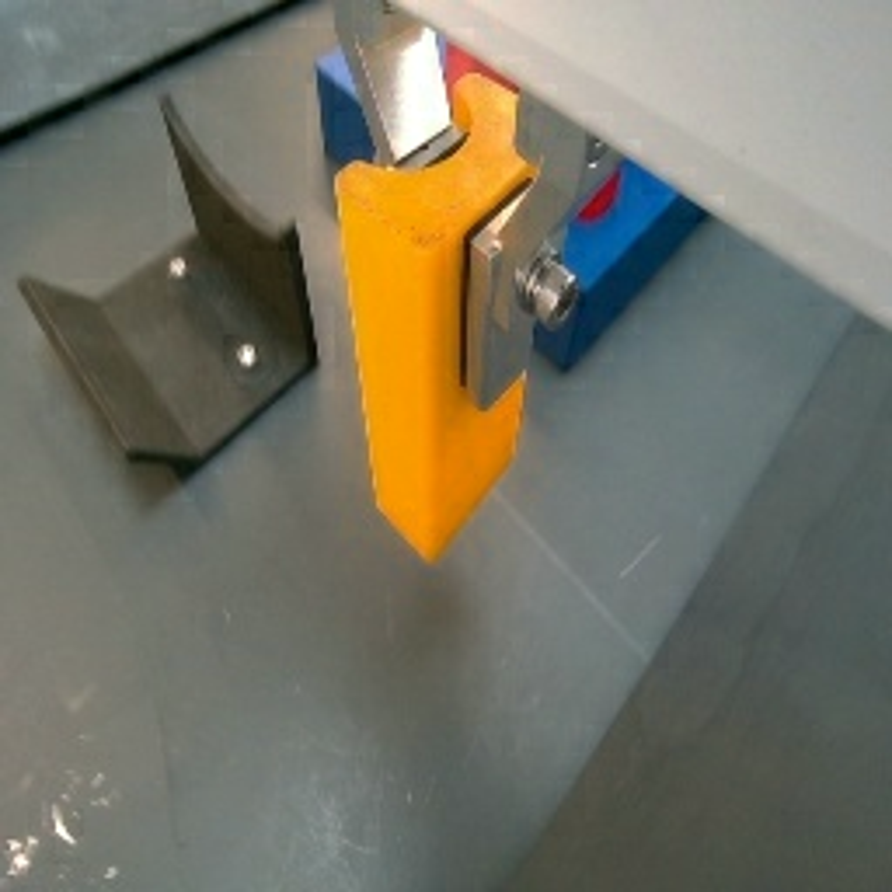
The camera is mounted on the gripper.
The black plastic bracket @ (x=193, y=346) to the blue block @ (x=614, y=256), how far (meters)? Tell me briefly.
About 0.238 m.
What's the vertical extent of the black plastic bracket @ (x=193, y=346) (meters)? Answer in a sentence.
It stands 0.061 m high.
